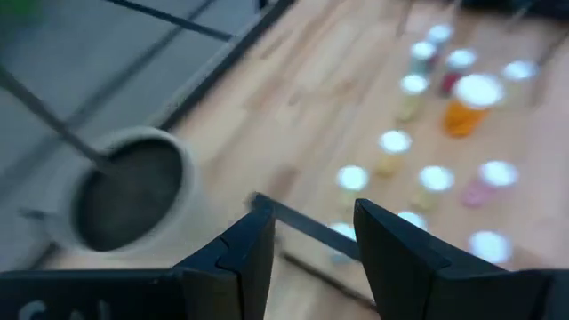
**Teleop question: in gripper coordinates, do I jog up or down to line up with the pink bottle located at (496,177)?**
You'd move down.

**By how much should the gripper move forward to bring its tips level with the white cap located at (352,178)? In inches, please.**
It's 6.6 inches.

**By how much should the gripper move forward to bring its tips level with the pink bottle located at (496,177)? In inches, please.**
It's 6.0 inches.

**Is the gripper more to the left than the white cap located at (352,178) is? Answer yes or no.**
yes

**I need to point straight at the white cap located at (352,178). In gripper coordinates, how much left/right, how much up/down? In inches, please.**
The gripper should go 2.1 inches to the right and 2.2 inches down.

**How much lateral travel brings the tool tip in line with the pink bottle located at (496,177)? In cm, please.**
About 18.7 centimeters to the right, I think.

